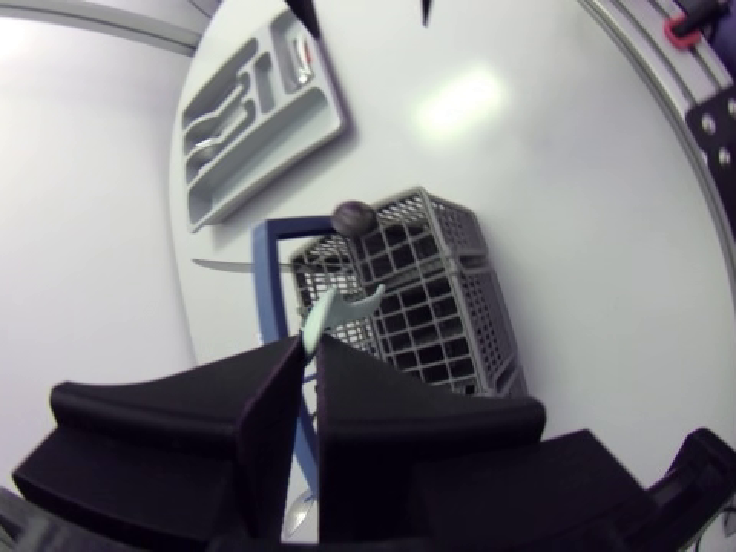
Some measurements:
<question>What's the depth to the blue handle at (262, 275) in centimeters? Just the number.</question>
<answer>19.4</answer>
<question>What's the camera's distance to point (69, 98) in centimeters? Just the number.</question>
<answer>57.4</answer>
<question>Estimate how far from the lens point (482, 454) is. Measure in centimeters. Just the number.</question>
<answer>4.2</answer>
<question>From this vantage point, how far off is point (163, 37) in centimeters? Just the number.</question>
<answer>61.4</answer>
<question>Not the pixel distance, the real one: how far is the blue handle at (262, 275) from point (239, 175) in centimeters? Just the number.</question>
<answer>43.1</answer>
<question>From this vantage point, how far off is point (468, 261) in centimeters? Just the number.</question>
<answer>27.7</answer>
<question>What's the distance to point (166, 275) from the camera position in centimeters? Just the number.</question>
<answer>71.4</answer>
